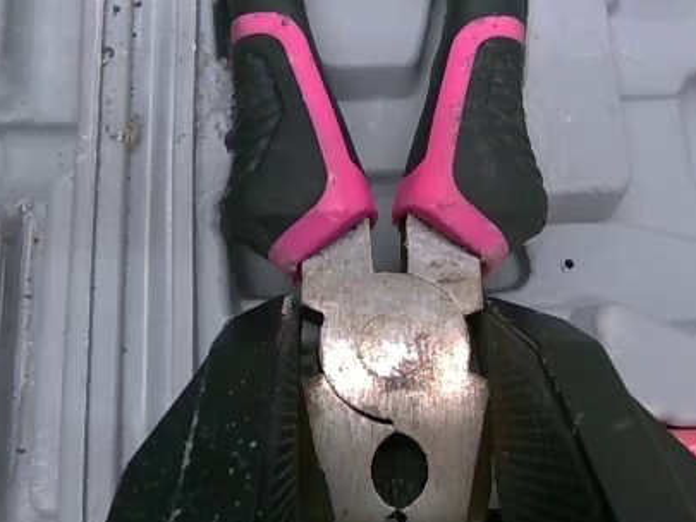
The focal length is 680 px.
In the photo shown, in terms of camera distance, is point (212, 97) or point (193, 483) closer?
point (193, 483)

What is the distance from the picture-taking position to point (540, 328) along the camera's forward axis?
3.27 inches

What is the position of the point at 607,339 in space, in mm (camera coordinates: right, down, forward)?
(41, 12, 105)

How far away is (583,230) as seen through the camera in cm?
11.6

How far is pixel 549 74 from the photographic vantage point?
0.12 m

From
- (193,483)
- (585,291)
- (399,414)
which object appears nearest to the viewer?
(193,483)

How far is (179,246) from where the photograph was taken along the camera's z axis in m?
0.11

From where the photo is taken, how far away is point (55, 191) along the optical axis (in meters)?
0.11

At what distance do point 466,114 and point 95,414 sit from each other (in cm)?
7.3

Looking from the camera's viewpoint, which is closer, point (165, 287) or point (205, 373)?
point (205, 373)

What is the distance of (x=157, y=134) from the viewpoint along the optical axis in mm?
109

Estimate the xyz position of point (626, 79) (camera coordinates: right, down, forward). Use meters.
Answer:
(0.051, -0.033, 0.122)

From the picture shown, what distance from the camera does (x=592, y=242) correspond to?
4.53 inches

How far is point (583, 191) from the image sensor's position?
112mm

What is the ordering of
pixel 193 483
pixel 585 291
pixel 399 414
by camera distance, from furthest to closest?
pixel 585 291
pixel 399 414
pixel 193 483

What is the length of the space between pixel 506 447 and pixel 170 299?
0.05m

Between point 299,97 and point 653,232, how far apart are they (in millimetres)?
65

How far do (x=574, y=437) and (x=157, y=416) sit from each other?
60mm

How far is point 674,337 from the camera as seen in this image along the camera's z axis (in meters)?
0.10

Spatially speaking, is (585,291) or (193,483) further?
(585,291)

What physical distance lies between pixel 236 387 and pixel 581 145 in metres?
0.07

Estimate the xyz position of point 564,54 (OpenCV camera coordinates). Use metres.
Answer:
(0.038, -0.037, 0.119)

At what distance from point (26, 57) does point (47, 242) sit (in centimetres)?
3.7
